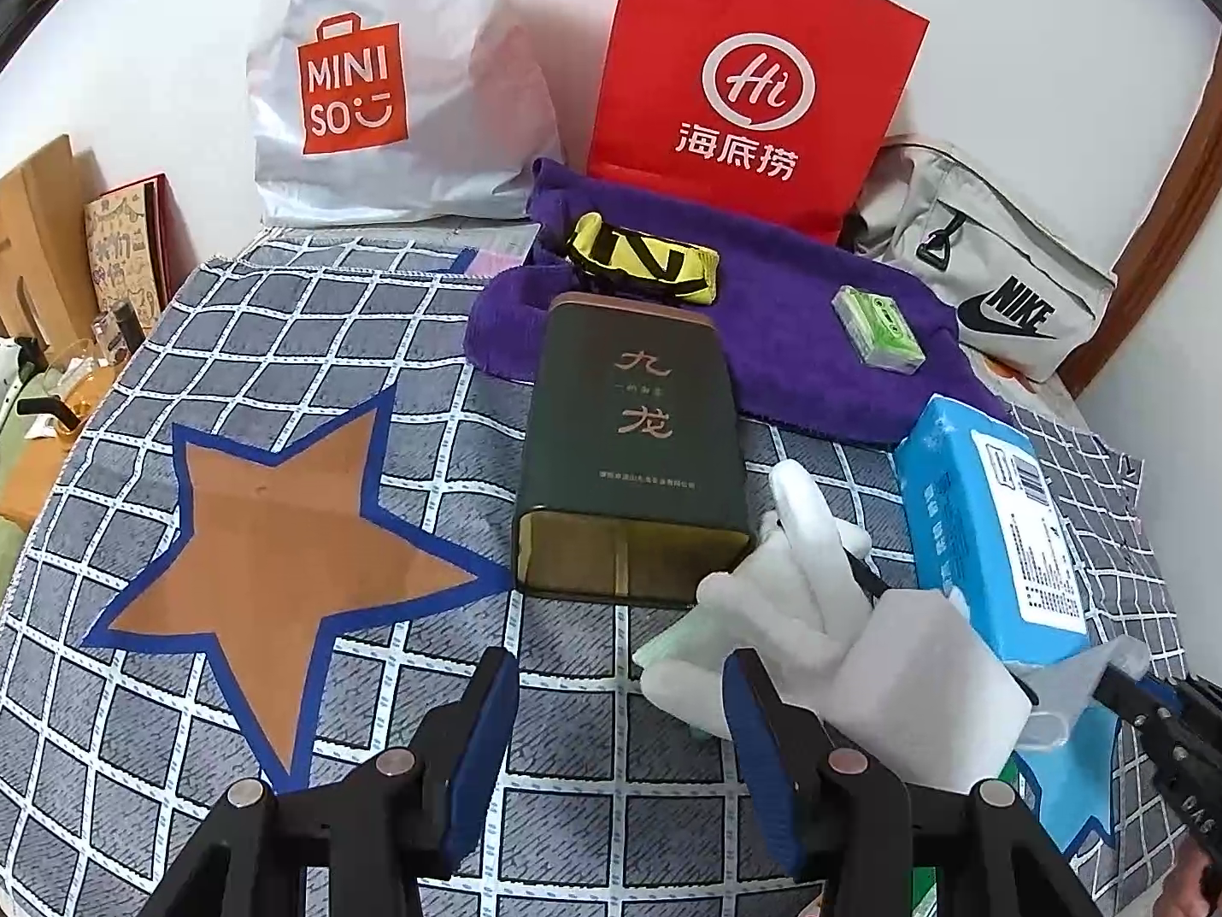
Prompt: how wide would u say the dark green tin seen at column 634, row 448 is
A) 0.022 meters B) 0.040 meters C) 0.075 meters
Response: C

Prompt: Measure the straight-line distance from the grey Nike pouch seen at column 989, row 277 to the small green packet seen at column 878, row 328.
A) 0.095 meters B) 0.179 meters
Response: B

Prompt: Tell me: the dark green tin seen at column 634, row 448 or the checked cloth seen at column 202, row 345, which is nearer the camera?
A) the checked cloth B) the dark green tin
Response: B

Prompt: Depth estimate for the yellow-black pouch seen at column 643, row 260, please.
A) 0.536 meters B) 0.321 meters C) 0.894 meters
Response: B

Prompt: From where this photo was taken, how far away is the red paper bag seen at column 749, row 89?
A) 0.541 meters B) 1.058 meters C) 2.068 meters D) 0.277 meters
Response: D

